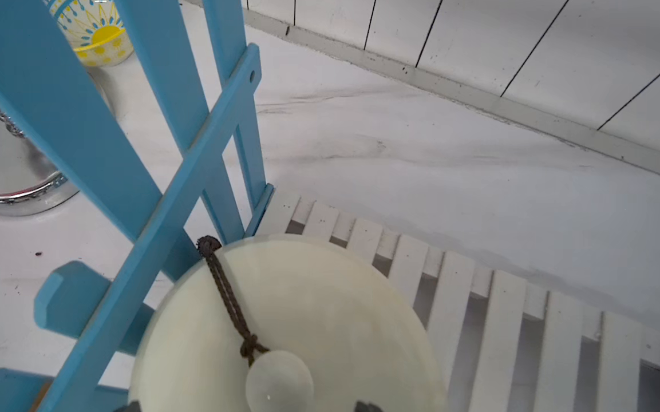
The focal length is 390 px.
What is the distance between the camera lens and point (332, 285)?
14.0 centimetres

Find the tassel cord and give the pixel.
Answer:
(229,298)

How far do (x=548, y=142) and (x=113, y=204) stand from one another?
0.340 metres

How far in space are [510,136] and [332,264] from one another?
0.864 ft

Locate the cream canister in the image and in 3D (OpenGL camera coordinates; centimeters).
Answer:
[306, 304], at (-0.9, -3.2, -13.6)

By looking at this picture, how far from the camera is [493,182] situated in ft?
1.091

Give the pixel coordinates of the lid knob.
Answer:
(279,389)

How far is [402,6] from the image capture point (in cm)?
35.8

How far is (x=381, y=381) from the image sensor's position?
130mm

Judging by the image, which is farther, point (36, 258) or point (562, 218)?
point (562, 218)

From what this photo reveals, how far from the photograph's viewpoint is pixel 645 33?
0.315 metres

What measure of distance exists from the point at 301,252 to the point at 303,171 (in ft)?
0.615

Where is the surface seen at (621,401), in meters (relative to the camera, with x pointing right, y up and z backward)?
(0.160, -0.104, -0.260)

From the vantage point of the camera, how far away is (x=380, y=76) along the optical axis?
0.375 meters

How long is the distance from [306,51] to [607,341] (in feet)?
1.007

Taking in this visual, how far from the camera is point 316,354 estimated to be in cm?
13.0

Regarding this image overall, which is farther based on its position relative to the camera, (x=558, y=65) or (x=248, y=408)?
(x=558, y=65)

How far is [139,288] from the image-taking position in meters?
0.133

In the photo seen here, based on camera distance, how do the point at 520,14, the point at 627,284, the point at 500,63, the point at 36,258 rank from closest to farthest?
the point at 36,258
the point at 627,284
the point at 520,14
the point at 500,63

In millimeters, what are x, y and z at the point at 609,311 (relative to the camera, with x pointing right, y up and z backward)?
(176, -64, -298)
